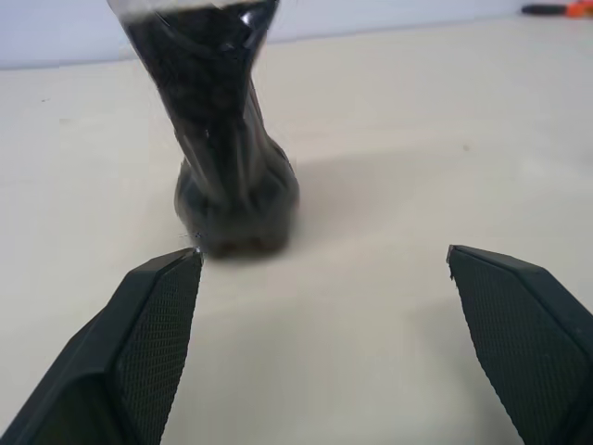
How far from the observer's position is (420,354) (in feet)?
0.33

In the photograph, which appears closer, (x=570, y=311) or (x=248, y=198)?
(x=570, y=311)

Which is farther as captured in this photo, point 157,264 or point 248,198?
point 248,198

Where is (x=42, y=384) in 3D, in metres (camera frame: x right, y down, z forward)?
(-0.039, 0.025, 0.056)

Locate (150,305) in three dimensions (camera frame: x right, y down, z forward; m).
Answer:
(-0.027, 0.015, 0.068)

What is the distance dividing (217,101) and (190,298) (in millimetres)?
57

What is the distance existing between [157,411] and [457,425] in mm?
67

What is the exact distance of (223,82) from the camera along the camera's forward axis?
10.4cm

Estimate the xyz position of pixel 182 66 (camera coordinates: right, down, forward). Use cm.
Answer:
(-3.2, -4.4, 10.1)

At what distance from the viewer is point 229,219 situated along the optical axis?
0.14m

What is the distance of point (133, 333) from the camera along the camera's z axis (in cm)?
6.1

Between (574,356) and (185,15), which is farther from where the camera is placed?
(185,15)

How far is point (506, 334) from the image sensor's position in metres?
0.08

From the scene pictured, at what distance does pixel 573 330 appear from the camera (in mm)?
60

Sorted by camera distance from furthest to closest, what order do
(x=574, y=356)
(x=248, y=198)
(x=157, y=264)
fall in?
1. (x=248, y=198)
2. (x=157, y=264)
3. (x=574, y=356)

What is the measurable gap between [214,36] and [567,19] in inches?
25.85

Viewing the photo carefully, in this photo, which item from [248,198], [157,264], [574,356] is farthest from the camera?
[248,198]

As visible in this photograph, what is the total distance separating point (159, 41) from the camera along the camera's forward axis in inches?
3.83

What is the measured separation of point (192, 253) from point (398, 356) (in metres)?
0.06

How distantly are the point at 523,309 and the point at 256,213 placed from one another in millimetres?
92

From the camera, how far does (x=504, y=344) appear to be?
0.08 meters

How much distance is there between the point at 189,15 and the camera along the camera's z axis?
0.10m

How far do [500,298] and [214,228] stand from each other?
0.10 m
